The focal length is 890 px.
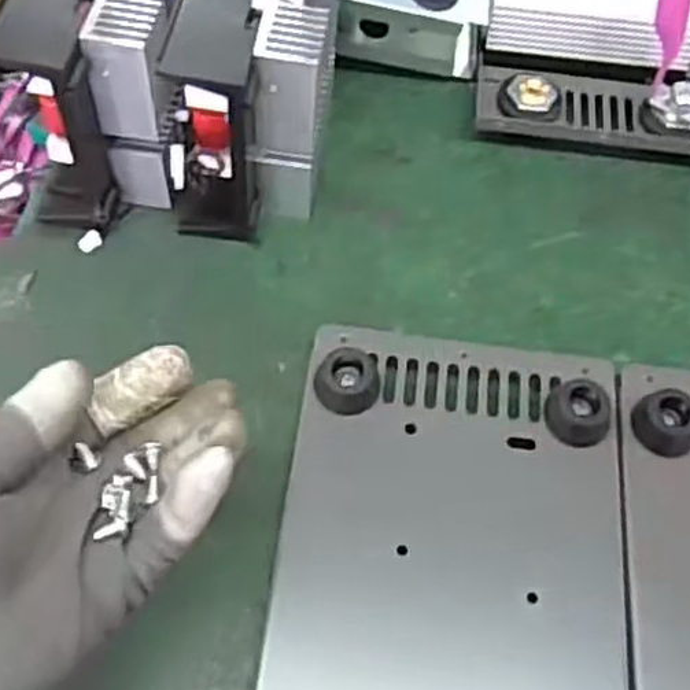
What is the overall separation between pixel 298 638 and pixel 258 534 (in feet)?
0.170

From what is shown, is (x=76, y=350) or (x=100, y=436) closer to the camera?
(x=100, y=436)

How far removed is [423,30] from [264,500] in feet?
1.006

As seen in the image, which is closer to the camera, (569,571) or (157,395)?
(157,395)

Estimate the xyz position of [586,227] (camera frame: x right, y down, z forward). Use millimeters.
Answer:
(138, -68, 502)

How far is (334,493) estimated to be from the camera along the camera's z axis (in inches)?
16.06

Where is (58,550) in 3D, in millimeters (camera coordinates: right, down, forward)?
(-95, 67, 310)

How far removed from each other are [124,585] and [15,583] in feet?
0.131

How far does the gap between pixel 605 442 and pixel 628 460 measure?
14 mm

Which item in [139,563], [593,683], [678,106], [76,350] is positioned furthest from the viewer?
[678,106]

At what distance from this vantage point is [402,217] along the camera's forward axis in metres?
0.499

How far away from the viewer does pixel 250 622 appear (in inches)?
15.61

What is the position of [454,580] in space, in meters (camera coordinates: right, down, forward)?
(0.047, 0.100, 0.394)

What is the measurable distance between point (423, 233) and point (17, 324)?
218mm

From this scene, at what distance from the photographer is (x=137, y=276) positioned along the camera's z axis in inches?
18.78

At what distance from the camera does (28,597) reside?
29.2 centimetres

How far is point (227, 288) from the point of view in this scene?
0.477 metres

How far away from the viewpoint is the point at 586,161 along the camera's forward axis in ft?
1.727

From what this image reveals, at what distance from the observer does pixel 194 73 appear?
1.258 feet

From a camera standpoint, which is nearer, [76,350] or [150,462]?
[150,462]

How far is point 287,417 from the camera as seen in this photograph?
437 millimetres

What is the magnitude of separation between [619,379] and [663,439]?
3.5 centimetres

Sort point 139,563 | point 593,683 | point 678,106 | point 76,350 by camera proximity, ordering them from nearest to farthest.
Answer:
point 139,563 → point 593,683 → point 76,350 → point 678,106
